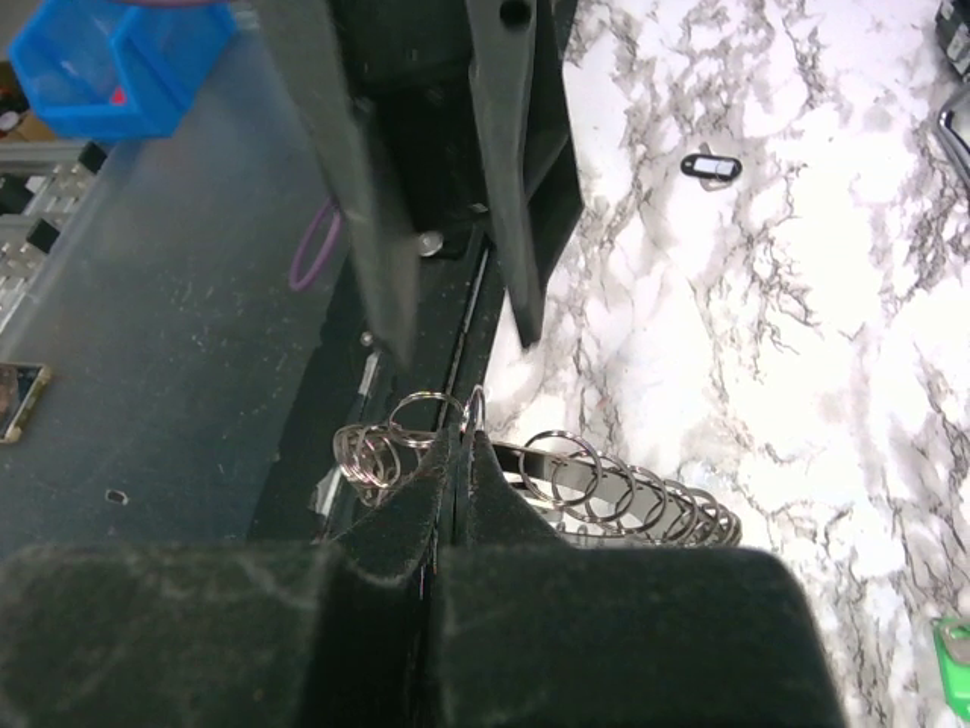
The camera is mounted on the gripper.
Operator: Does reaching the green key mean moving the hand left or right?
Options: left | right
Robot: right
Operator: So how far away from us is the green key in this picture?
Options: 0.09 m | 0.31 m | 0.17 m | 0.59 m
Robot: 0.31 m
